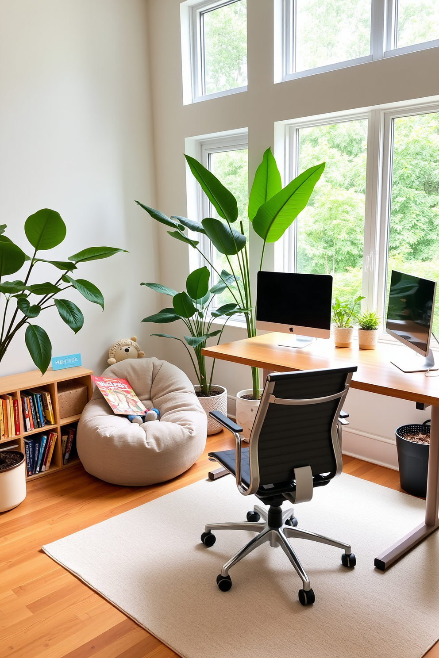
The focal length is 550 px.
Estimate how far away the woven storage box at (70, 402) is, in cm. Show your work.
Edge pixels: (72, 380), (72, 415)
Actual size: about 23.3 cm
Apparent size = 415 - 380 = 35 px
Distance = focal length * actual size / apparent size = 550 * 23.3 / 35 = 366.1 cm
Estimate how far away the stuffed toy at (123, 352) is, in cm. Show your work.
Edge pixels: (107, 361), (144, 353)
Actual size: about 28.6 cm
Apparent size = sqrt((144 - 107)^2 + (361 - 353)^2) = 38 px
Distance = focal length * actual size / apparent size = 550 * 28.6 / 38 = 413.9 cm
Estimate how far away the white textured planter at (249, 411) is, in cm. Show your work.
Edge pixels: (248, 389), (247, 440)
Actual size: about 34.1 cm
Apparent size = sqrt((248 - 247)^2 + (440 - 389)^2) = 51 px
Distance = focal length * actual size / apparent size = 550 * 34.1 / 51 = 367.7 cm
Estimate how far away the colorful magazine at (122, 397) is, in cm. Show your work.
Edge pixels: (91, 375), (147, 412)
Actual size: about 44.2 cm
Apparent size = sqrt((147 - 91)^2 + (412 - 375)^2) = 67 px
Distance = focal length * actual size / apparent size = 550 * 44.2 / 67 = 362.8 cm
